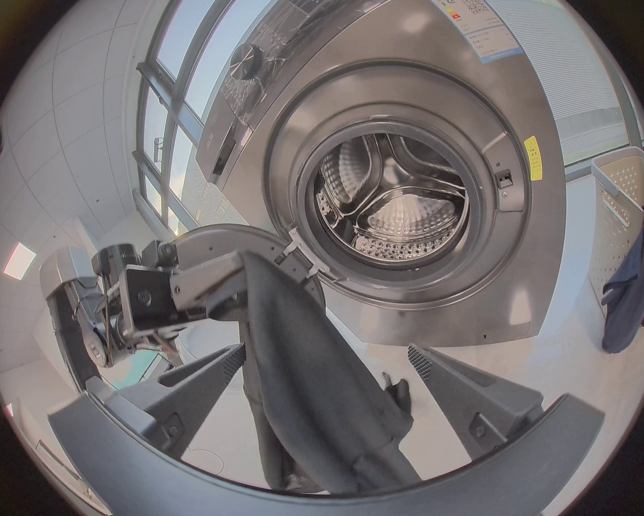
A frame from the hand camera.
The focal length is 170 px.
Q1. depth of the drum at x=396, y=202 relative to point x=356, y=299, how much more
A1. 0.080 metres

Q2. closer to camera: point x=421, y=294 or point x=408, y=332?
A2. point x=421, y=294

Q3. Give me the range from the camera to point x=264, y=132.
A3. 0.240 metres

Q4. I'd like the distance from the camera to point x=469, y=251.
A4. 0.232 metres

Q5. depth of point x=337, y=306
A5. 0.529 metres

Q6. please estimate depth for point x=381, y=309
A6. 0.436 metres

